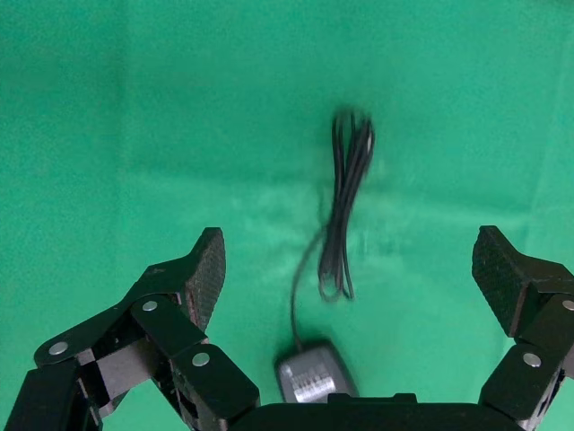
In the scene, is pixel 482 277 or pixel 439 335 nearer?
pixel 482 277

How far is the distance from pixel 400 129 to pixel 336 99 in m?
0.053

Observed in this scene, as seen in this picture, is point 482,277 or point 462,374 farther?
point 462,374

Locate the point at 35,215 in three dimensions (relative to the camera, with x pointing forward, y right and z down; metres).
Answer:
(0.279, -0.168, 0.000)

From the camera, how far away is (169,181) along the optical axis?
28.1cm

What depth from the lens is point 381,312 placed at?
307mm

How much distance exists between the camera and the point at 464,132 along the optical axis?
292mm

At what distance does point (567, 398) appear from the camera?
33.4cm

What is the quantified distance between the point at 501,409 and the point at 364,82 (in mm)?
254

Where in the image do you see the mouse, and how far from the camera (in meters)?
[315, 374], 0.291 meters

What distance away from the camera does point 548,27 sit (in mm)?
286

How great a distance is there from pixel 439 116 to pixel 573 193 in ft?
0.450

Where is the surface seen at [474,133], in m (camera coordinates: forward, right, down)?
(0.292, 0.147, -0.064)

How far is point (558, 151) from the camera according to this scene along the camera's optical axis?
11.75 inches

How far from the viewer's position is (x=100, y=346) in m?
0.095

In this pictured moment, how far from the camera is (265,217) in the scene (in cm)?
29.0

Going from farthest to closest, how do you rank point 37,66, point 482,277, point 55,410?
point 37,66, point 482,277, point 55,410

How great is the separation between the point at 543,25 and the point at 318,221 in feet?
0.763
